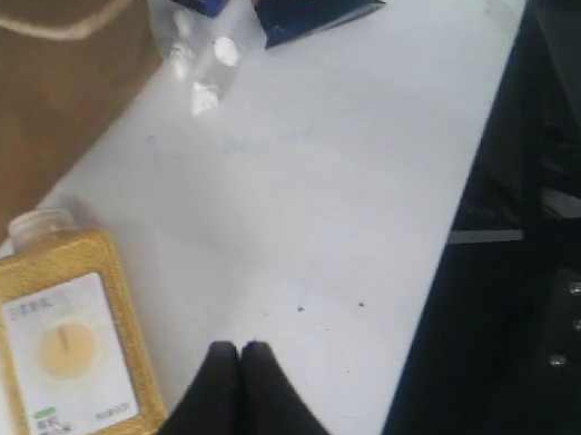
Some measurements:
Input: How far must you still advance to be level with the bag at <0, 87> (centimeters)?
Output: 17.6
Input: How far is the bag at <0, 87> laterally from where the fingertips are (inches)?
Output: 4.5 to the left
